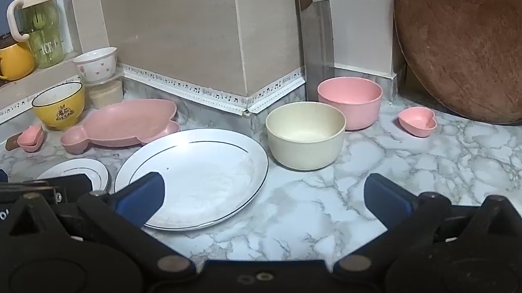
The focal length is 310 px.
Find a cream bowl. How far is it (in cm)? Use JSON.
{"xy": [305, 132], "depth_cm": 48.2}
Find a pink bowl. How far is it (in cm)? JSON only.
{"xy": [358, 108], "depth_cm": 46.5}
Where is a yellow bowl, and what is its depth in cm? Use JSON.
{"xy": [57, 106], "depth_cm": 53.0}
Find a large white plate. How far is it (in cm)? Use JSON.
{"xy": [214, 171], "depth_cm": 42.1}
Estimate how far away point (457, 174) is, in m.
0.367
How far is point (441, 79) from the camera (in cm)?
48.8
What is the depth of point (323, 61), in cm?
58.5
